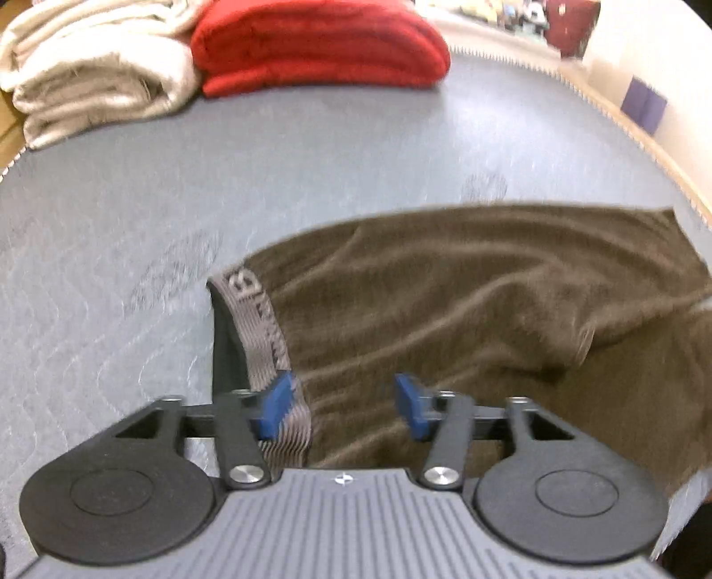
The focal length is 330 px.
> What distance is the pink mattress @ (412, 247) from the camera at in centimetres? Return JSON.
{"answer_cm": null}
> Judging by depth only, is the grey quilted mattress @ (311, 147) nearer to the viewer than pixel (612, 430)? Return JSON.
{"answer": false}
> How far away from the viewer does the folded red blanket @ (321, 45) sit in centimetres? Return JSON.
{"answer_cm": 54.7}
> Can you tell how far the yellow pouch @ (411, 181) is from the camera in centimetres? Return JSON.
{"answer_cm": null}
